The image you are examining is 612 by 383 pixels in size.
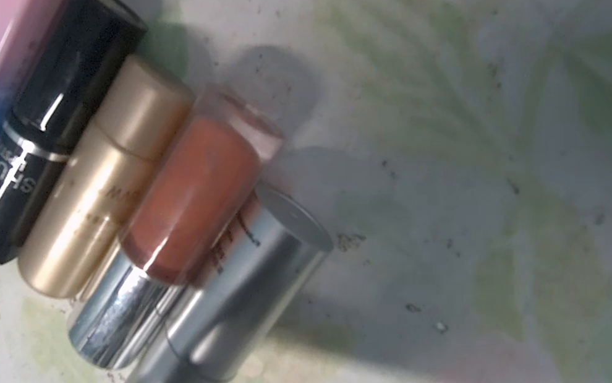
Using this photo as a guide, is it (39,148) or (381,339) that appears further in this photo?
(381,339)

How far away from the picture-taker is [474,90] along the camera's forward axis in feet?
0.351

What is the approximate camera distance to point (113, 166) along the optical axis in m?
0.093

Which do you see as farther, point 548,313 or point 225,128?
point 548,313

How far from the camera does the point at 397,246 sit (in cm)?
11.6

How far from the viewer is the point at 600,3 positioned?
0.103 m

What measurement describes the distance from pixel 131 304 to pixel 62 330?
46 millimetres

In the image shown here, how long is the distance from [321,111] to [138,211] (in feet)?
0.168

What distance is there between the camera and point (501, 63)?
0.346 ft

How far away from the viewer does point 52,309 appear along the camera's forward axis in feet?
0.401

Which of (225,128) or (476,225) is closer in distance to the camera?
(225,128)

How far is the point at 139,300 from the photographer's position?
9.9 cm

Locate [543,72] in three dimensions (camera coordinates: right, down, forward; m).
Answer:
(0.050, -0.025, 0.106)

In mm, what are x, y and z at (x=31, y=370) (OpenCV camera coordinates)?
(-94, 58, 128)

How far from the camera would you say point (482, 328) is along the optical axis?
0.398 ft

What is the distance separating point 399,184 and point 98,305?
0.267 feet

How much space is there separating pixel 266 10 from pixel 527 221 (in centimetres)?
7.8

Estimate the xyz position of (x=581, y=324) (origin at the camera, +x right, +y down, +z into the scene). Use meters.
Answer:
(0.063, 0.029, 0.121)

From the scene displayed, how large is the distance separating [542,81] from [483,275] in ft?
0.145

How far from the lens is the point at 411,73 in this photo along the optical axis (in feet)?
0.347

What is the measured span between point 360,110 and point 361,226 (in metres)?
0.028
